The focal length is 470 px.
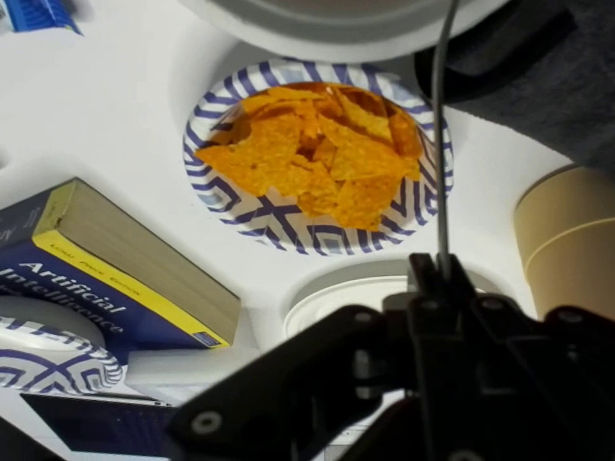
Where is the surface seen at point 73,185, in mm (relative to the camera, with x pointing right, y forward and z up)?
(-156, 329, 30)

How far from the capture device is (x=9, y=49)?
0.257m

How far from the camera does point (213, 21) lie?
0.185m

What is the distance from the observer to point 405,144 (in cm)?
25.1

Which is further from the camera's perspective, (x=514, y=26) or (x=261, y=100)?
(x=261, y=100)

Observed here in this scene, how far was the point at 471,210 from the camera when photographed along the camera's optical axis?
1.077 feet

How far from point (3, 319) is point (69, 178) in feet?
0.352

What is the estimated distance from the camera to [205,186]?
0.274 meters

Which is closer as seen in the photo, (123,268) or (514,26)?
(514,26)

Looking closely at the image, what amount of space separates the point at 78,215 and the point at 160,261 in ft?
0.239

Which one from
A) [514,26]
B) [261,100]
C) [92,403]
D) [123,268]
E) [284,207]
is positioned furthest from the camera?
[92,403]

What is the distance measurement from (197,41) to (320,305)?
26.1 cm

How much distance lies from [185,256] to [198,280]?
2.4cm

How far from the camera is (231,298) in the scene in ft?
1.447

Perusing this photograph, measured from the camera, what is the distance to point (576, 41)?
19.7cm

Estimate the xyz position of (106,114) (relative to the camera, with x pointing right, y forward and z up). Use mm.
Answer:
(-117, 287, 68)

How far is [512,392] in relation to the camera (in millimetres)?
95

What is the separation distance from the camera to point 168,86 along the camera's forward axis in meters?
0.266

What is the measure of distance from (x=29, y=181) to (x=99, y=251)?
0.070 m

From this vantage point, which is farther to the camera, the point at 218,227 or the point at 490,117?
the point at 218,227

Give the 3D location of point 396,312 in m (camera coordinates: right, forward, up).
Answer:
(0.025, 0.132, -0.023)

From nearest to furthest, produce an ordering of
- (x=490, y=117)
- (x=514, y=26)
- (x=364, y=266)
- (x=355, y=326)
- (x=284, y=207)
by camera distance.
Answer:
(x=355, y=326)
(x=514, y=26)
(x=490, y=117)
(x=284, y=207)
(x=364, y=266)

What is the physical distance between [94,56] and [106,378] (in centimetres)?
28.0
